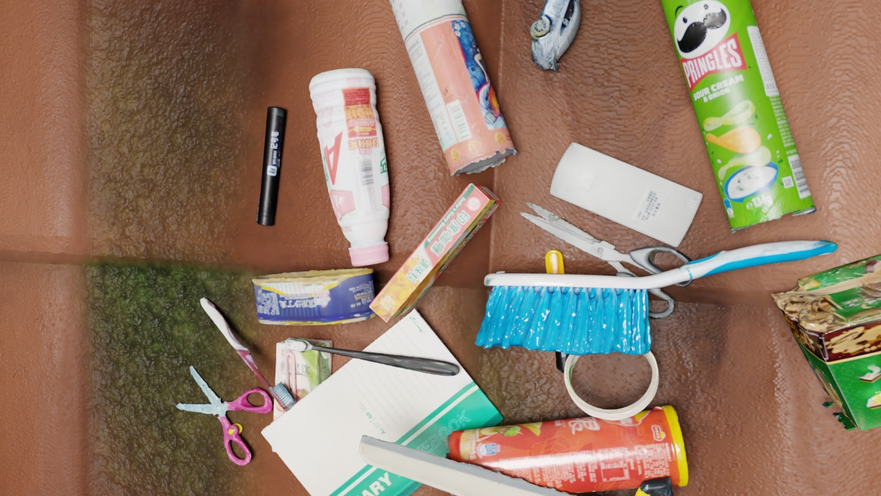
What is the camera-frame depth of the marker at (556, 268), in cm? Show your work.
Opposite edges: (550, 249), (563, 370)
Real size across the line of sight ~ 12.1 cm
Apparent size = sqrt((563 - 550)**2 + (370 - 249)**2) = 122 px
Focal length ~ 630 px
Depth = focal length * real size / apparent size = 630 * 12.1 / 122 = 62.5 cm
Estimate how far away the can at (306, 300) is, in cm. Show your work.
Opposite edges: (255, 301), (375, 295)
Real size across the line of sight ~ 12.5 cm
Apparent size = sqrt((375 - 255)**2 + (301 - 295)**2) = 120 px
Depth = focal length * real size / apparent size = 630 * 12.5 / 120 = 65.6 cm
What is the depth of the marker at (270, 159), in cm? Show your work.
Opposite edges: (277, 106), (265, 225)
Real size across the line of sight ~ 13.4 cm
Apparent size = sqrt((277 - 265)**2 + (225 - 106)**2) = 120 px
Depth = focal length * real size / apparent size = 630 * 13.4 / 120 = 70.3 cm
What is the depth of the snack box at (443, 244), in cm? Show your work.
Opposite edges: (487, 188), (381, 318)
Real size across the line of sight ~ 16.7 cm
Apparent size = sqrt((487 - 381)**2 + (318 - 188)**2) = 168 px
Depth = focal length * real size / apparent size = 630 * 16.7 / 168 = 62.6 cm
